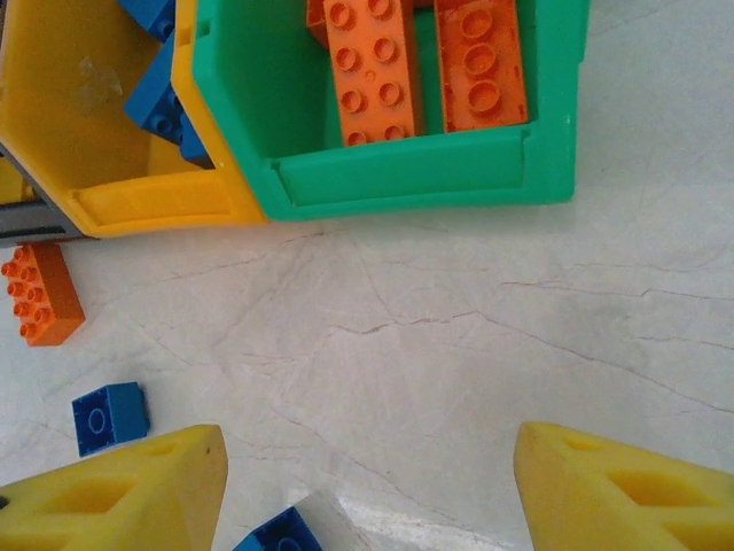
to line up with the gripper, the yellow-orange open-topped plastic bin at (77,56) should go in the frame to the right.
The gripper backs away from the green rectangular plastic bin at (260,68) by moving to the right.
